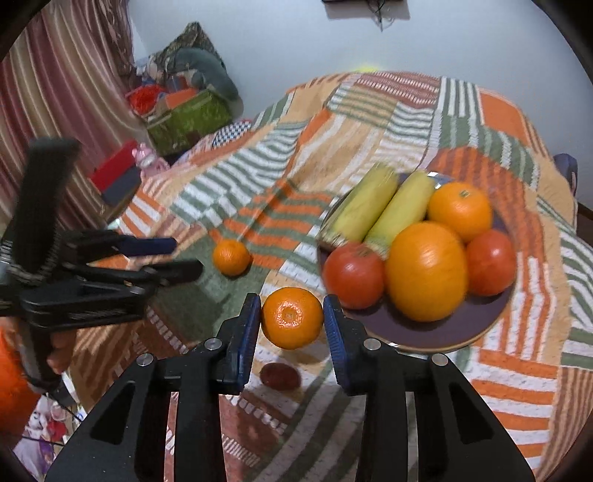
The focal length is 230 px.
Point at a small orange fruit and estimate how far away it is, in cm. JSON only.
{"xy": [231, 258], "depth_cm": 21.4}
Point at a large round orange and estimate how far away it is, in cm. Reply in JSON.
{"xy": [425, 266], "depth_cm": 11.7}
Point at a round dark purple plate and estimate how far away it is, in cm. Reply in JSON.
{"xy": [454, 332], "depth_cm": 12.2}
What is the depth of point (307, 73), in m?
1.024
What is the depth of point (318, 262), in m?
0.196
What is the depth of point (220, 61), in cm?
106.9
